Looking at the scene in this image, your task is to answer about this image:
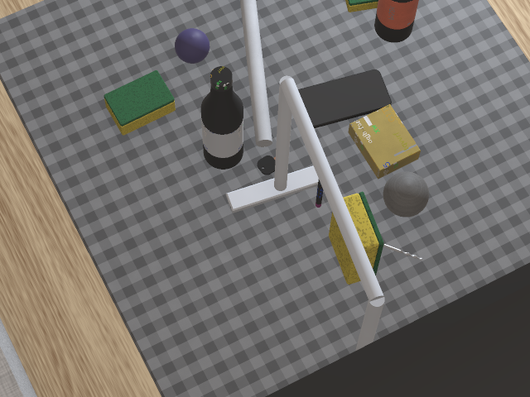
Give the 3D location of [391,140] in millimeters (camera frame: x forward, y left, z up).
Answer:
(2000, -187, 87)

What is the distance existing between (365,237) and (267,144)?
1.406 feet

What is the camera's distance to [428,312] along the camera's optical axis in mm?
1923

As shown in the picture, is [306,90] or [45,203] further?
[45,203]

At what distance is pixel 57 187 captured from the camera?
6.543ft

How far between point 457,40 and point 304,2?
248mm

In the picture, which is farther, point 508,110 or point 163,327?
point 508,110

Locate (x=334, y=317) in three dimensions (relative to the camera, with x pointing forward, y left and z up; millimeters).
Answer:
(1918, -98, -169)

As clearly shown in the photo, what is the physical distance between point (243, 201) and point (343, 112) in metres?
0.21

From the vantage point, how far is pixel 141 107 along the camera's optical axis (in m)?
2.01

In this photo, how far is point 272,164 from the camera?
2011 mm

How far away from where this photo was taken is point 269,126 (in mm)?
2018

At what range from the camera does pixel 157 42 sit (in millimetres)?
2097

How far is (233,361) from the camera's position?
1.89 m

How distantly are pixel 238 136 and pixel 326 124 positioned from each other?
17.2cm

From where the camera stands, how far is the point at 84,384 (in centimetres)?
265.1

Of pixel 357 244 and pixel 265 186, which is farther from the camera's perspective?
pixel 265 186

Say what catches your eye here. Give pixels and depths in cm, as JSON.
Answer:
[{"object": "sponge", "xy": [139, 102], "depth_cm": 201.2}]
